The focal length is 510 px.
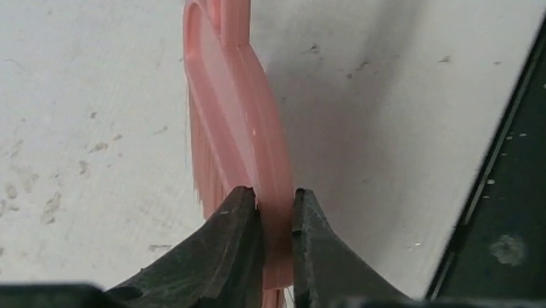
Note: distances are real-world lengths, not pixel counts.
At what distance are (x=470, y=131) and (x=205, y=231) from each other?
197 millimetres

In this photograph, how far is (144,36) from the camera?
313 mm

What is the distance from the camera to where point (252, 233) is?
0.371 feet

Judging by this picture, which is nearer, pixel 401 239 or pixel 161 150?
pixel 401 239

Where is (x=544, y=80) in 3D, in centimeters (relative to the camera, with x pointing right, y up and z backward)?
(13.9, 3.8, -25.3)

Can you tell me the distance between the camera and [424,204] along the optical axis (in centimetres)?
26.6

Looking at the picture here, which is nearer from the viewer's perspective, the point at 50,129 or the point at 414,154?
the point at 414,154

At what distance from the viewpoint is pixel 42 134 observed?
330 millimetres

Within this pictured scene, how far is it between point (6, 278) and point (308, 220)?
0.29 metres

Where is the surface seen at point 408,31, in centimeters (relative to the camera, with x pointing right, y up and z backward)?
(7.4, 6.7, -27.1)

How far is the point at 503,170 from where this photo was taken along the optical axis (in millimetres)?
257

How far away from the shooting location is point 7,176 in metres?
0.34

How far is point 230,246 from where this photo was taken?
9.7cm

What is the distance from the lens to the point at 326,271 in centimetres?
8.4

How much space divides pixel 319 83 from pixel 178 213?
0.11m

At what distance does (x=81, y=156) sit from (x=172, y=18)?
103 millimetres

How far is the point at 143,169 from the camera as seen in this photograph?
31.1 centimetres

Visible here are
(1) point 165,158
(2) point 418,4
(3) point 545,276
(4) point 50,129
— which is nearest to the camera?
(3) point 545,276

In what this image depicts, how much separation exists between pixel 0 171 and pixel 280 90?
19.5cm

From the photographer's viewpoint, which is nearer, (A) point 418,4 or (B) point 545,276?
(B) point 545,276

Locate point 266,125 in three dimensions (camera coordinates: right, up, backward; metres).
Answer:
(-0.002, 0.008, -0.136)

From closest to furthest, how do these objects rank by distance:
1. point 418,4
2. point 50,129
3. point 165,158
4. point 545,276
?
point 545,276 → point 418,4 → point 165,158 → point 50,129

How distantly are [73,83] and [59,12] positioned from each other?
49 mm
